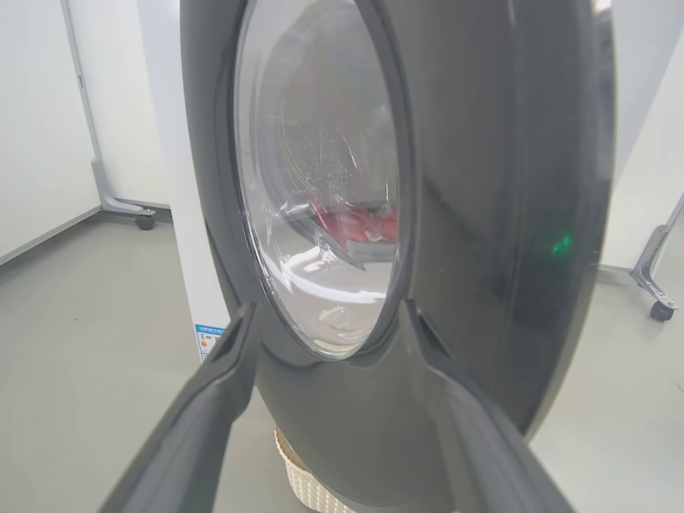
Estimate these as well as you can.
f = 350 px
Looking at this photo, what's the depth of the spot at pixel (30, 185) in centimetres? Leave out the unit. 86.7
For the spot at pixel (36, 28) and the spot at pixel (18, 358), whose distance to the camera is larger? spot at pixel (36, 28)
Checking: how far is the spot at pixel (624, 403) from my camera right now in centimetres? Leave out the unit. 70.4
